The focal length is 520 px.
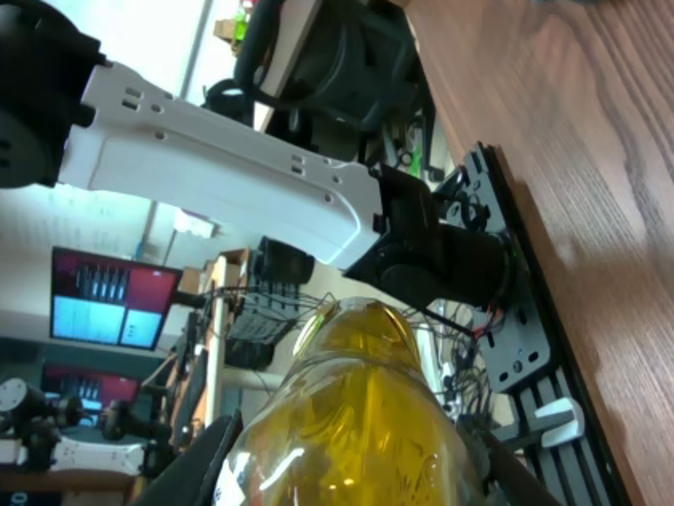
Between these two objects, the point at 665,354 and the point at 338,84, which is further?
the point at 338,84

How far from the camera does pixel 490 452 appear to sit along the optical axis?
0.288 feet

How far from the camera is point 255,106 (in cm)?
215.5

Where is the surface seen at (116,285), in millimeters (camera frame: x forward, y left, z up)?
(1445, 610, -91)

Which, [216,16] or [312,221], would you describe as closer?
[312,221]

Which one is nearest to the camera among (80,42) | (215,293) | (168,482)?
(168,482)

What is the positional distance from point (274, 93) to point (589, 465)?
1.920 metres

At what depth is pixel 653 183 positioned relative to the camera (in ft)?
1.144

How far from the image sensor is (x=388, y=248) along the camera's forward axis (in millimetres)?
360

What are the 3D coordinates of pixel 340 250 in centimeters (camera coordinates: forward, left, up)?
(35.8, -0.2, 0.2)

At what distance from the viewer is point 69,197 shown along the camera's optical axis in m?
2.960

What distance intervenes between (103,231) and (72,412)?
8.074 feet

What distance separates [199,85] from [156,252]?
1.228m

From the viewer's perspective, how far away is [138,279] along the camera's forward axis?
1433mm

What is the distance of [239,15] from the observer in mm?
2233

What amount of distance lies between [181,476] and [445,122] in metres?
0.598

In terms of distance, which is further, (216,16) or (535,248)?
(216,16)

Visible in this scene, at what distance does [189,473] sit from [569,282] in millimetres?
380

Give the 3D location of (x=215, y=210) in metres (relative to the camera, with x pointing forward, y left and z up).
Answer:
(0.322, 0.075, 0.026)

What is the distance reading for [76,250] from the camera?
4.376 feet

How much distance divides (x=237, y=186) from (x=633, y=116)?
0.291m

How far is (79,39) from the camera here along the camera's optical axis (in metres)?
0.287

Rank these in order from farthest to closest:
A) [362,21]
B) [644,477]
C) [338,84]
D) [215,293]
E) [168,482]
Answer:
[338,84]
[362,21]
[215,293]
[644,477]
[168,482]
